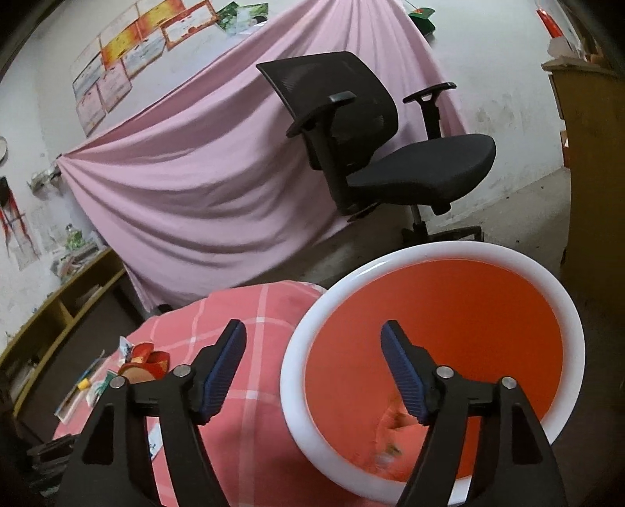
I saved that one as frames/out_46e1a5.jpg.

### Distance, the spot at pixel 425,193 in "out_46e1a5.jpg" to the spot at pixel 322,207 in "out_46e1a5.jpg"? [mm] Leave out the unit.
606

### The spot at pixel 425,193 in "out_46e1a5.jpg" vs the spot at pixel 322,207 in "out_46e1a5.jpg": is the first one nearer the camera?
yes

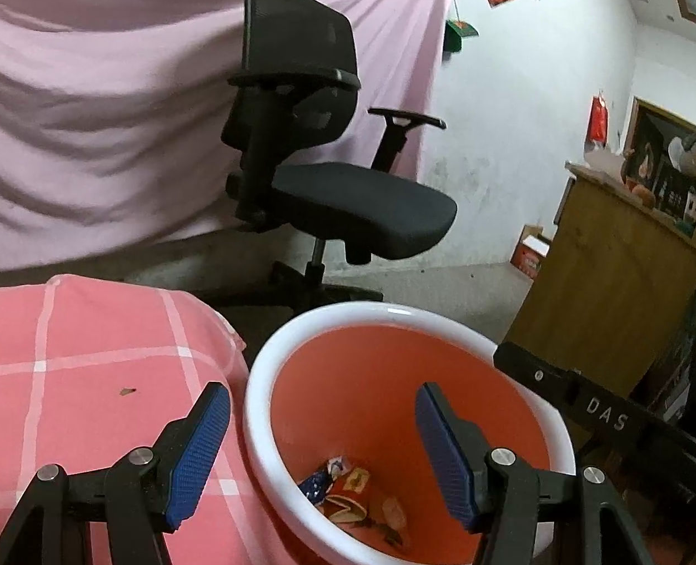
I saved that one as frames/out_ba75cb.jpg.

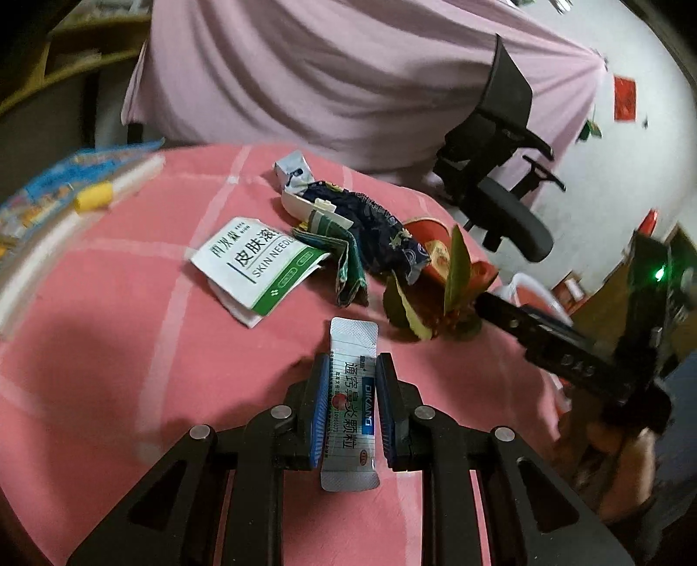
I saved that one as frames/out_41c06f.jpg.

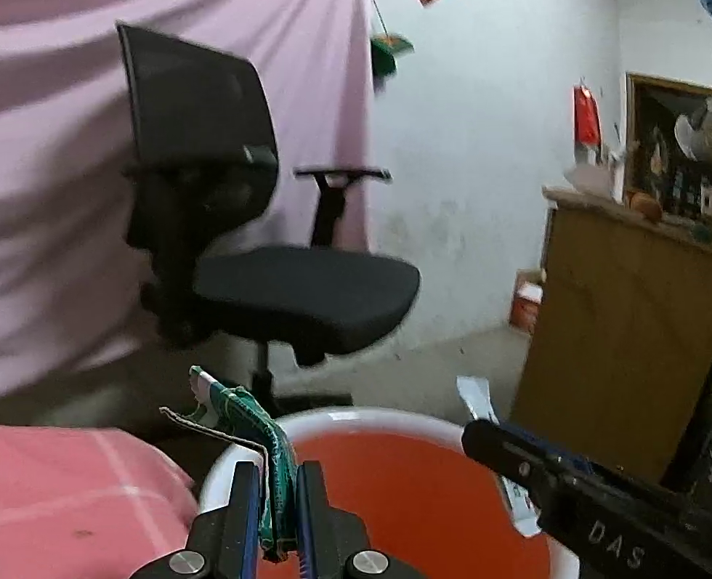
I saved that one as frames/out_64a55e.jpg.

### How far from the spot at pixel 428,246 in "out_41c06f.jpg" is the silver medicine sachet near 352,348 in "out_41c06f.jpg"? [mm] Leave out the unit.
108

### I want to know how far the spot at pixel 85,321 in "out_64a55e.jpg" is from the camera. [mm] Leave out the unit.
861

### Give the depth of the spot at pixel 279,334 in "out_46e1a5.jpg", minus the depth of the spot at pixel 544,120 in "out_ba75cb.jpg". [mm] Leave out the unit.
-1377

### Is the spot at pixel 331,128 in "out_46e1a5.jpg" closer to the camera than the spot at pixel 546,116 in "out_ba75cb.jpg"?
yes

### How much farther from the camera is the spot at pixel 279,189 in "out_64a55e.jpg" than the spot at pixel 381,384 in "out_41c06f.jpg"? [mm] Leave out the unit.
1038

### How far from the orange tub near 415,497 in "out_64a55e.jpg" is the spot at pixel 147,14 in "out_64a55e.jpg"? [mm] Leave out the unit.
1074

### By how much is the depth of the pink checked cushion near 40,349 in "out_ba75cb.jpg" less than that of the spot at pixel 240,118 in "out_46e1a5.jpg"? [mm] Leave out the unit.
677

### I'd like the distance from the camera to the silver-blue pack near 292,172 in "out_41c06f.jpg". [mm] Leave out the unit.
203

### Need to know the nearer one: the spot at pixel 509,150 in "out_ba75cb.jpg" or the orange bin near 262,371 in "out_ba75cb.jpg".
orange bin near 262,371 in "out_ba75cb.jpg"

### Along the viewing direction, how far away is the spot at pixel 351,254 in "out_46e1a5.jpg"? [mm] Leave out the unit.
1165

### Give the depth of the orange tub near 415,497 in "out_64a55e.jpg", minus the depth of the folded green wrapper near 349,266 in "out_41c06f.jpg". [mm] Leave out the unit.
237

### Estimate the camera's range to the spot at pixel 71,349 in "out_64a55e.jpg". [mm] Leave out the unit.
845

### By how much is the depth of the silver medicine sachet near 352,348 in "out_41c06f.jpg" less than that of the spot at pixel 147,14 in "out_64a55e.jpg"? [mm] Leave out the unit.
677

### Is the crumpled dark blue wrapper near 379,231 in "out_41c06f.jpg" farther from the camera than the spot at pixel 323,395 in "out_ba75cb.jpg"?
no

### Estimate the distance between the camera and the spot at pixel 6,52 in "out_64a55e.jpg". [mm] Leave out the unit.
609

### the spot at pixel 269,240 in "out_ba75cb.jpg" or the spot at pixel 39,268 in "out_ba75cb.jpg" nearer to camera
spot at pixel 39,268 in "out_ba75cb.jpg"

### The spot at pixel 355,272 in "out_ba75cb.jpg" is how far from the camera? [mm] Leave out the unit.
1435

